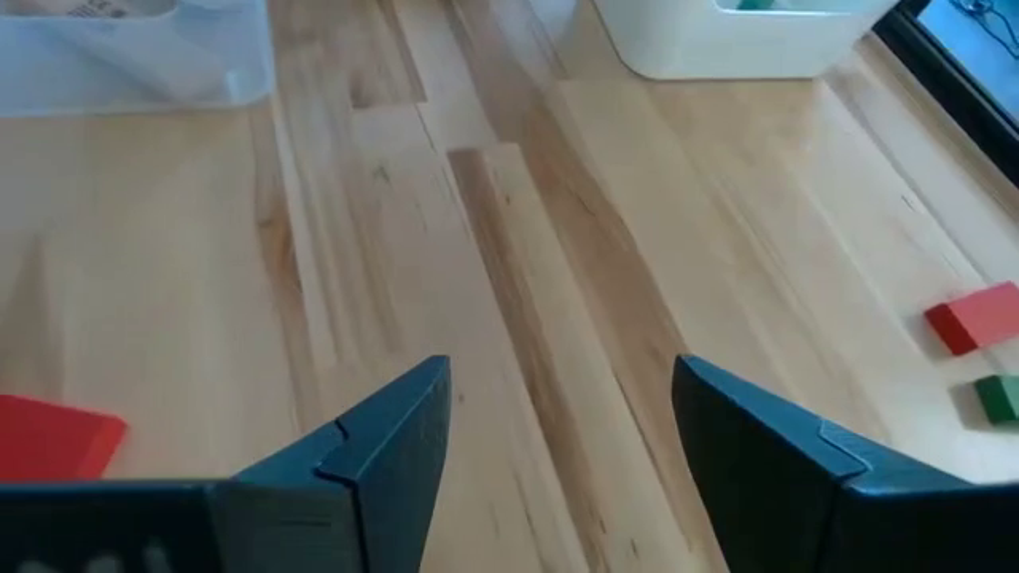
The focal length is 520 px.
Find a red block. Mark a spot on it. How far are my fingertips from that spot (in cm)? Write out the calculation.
Where the fingertips would meet: at (570, 375), depth: about 10.9 cm
Red block: at (979, 319), depth: about 29.4 cm
Ahead = object depth - fingertip depth = 29.4 - 10.9 = 18.5 cm
Right of the fingertips: about 25.3 cm
Down from the fingertips: about 0.0 cm
Distance = sqrt(ahead^2 + right^2 + down^2) = sqrt(18.5^2 + 25.3^2 + 0.0^2) = 31.3 cm
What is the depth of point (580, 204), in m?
0.297
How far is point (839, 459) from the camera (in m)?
0.063
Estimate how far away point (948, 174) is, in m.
0.374
